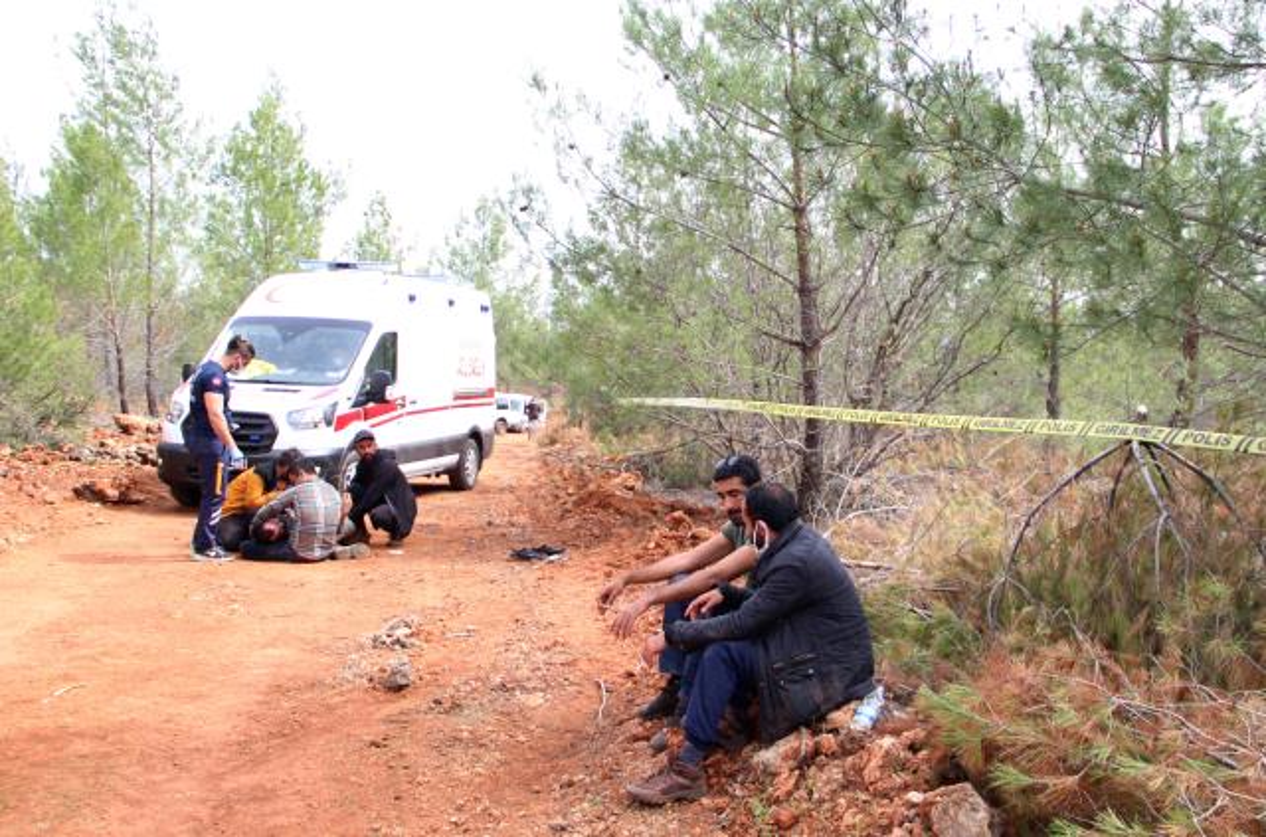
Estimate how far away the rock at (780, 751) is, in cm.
438.3
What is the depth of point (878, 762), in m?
4.07
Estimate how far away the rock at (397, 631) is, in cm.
701.2
